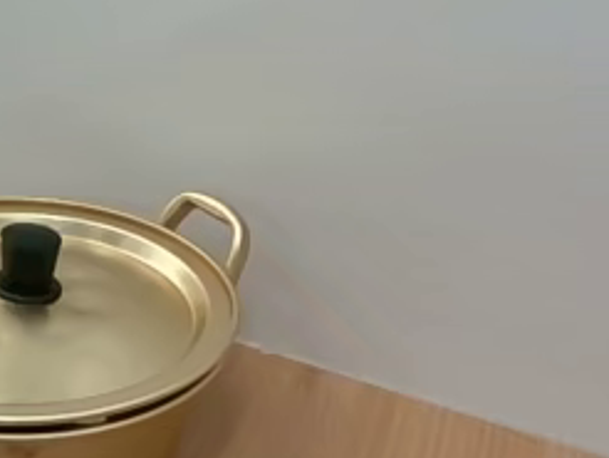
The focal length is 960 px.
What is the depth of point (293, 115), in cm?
45.9
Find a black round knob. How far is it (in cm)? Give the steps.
Location: (30, 246)
Endpoints: (25, 224), (25, 303)
Span in the image = 303 − 224 = 79 px
Physical span ≈ 3.1 cm
Distance = focal length × physical span / span in the image = 960 × 3.1 / 79 = 37.7 cm
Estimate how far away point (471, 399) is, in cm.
51.4
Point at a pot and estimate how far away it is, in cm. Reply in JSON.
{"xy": [8, 357], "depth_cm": 34.5}
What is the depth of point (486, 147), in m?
0.447
